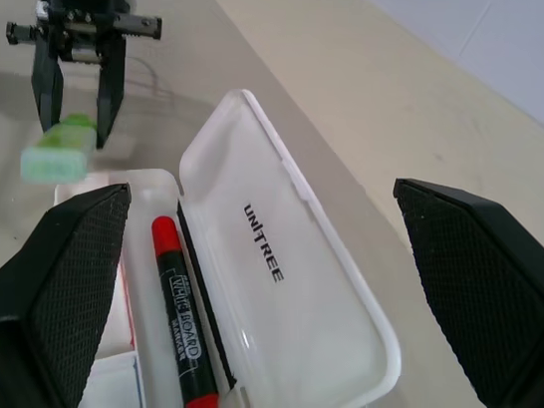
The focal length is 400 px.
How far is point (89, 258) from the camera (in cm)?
7.4
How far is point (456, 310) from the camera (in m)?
0.075
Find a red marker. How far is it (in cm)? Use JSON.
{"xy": [199, 390], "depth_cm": 19.6}
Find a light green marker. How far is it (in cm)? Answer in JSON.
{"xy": [57, 161], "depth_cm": 22.1}
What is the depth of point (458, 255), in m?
0.075
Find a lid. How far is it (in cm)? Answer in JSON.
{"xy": [310, 340], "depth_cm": 18.9}
